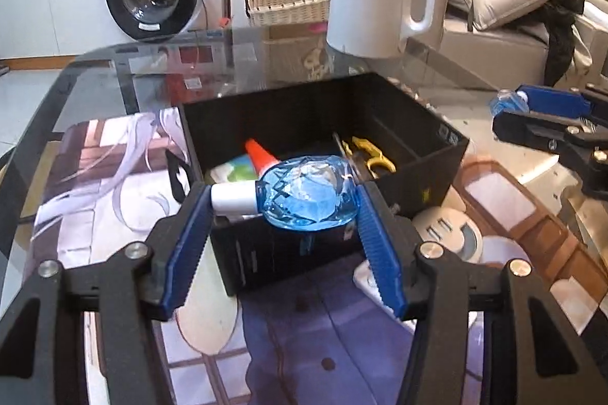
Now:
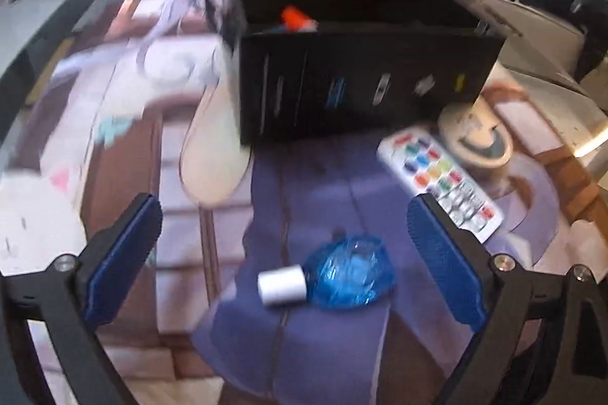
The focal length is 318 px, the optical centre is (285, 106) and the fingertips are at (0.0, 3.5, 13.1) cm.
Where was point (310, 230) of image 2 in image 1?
[302, 363]
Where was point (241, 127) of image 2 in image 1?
[225, 285]
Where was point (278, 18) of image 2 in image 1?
[242, 149]
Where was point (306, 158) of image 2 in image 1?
[288, 298]
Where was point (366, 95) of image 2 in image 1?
[336, 236]
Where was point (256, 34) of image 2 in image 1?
[223, 224]
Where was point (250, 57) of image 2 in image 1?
[222, 243]
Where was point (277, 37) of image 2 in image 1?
[243, 223]
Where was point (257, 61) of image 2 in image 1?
[229, 244]
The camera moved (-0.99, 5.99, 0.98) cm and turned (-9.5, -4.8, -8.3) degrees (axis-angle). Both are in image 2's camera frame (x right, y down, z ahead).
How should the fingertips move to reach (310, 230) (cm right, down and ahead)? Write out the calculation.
Same point in image 1: (302, 363)
Lens distortion: too large to triangulate
Depth ≈ 14.5 cm
Right of the camera ≈ 1.2 cm
Down from the camera ≈ 6.0 cm
Offset = (right, down, depth) - fingertips = (1.2, 6.0, 14.5) - (0.0, 3.5, 13.1) = (1.2, 2.5, 1.4) cm
Between the fingers? no
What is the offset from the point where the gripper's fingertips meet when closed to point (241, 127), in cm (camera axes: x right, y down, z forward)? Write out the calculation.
Same point in image 1: (225, 285)
Lens distortion: too large to triangulate
Depth ≈ 17.0 cm
Right of the camera = (x - centre x) * depth / focal length = (241 - 285) * 17.0 / 318 = -2.4 cm
Down from the camera = (y - centre y) * depth / focal length = (127 - 106) * 17.0 / 318 = 1.1 cm
Offset = (right, down, depth) - fingertips = (-2.4, 1.1, 17.0) - (0.0, 3.5, 13.1) = (-2.4, -2.4, 3.9) cm
Between the fingers? no
